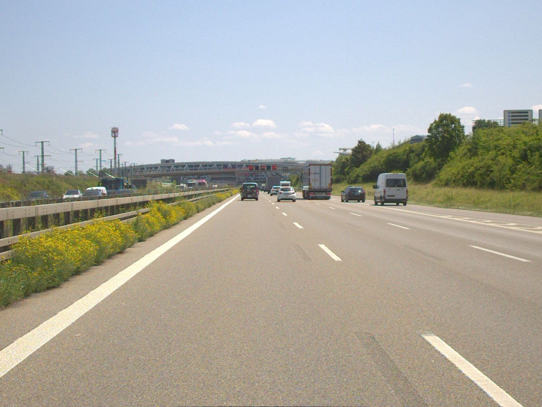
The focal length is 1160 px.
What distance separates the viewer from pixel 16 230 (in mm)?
17405

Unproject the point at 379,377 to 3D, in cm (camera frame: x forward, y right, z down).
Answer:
(910, 85, 135)

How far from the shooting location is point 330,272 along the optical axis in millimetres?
19449

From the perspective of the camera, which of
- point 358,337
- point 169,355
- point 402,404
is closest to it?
point 402,404

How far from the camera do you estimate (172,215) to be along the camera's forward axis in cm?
3926

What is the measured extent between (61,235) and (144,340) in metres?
8.18

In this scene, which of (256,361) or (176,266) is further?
(176,266)

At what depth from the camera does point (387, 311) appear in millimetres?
13773

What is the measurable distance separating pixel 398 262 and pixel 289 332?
34.8 ft

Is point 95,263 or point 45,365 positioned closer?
point 45,365

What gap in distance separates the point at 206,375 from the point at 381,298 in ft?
21.3

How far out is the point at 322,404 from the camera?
26.0ft

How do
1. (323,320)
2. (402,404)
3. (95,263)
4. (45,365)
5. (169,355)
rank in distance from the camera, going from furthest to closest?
(95,263)
(323,320)
(169,355)
(45,365)
(402,404)

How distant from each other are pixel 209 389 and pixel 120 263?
13075 mm

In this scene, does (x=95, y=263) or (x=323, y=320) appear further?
(x=95, y=263)

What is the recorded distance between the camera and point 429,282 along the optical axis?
17605mm

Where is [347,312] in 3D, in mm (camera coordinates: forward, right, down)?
(13578, 887, 1259)

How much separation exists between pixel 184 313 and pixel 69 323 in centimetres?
156

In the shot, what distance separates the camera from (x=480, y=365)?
9.67 meters

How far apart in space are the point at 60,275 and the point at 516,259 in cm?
1022

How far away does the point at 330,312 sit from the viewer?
13.5 metres

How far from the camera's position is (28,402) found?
7.96m

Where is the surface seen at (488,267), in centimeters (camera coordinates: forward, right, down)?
(2090, 391, 114)
